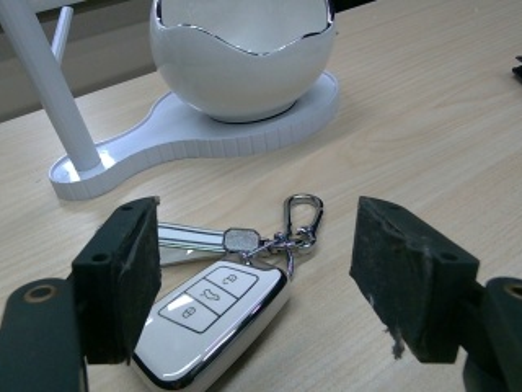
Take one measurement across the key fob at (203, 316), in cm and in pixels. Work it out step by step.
Actual size ≈ 3.6 cm
Opposite edges: (177, 290), (240, 353)
Size in pixels = sqrt((240 - 177)^2 + (353 - 290)^2) = 89 px
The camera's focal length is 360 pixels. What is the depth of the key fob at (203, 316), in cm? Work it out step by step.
Depth = focal length * actual size / size in pixels = 360 * 3.6 / 89 = 14.6 cm
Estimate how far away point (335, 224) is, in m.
0.19
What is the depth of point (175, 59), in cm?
22.8
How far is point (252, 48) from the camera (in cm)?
28.3
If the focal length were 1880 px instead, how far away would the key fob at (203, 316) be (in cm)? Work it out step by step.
Depth = focal length * actual size / size in pixels = 1880 * 3.6 / 89 = 76.0 cm
